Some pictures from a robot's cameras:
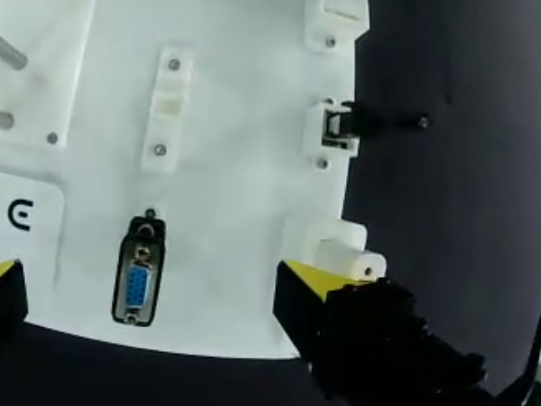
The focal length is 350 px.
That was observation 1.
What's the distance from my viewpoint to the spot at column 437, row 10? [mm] 205 mm
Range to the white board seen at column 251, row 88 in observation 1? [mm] 160 mm
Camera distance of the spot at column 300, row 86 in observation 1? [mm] 167 mm
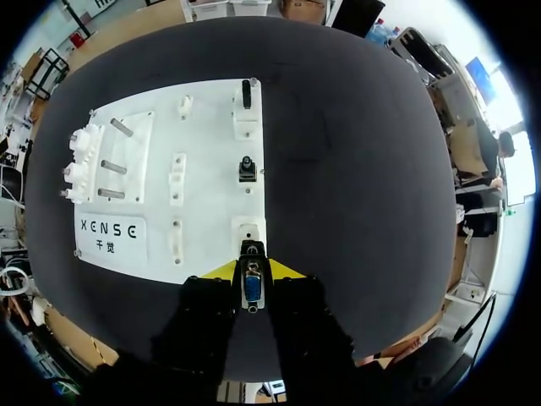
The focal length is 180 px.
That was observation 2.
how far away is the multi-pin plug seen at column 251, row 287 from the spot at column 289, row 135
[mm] 171 mm
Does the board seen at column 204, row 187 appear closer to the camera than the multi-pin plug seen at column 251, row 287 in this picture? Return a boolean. false
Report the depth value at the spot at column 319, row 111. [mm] 211 mm
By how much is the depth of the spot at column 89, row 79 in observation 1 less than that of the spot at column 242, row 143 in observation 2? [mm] 52 mm
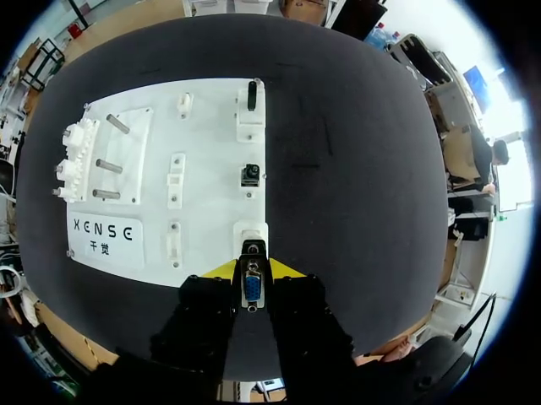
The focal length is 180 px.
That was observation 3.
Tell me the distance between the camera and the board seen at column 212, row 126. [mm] 183 mm
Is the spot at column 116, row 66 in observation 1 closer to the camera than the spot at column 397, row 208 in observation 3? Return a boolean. true
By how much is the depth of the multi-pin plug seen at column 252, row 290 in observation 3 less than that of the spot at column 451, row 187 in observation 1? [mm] 119 mm
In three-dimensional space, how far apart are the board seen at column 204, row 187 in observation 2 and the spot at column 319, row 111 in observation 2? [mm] 176 mm
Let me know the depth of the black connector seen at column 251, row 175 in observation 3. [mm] 159 mm
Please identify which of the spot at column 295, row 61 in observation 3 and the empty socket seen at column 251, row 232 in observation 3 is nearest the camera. the empty socket seen at column 251, row 232 in observation 3
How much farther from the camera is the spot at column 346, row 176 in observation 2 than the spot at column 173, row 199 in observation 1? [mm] 50 mm
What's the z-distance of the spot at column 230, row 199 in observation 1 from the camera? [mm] 162 mm
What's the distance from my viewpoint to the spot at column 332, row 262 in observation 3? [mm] 200 mm
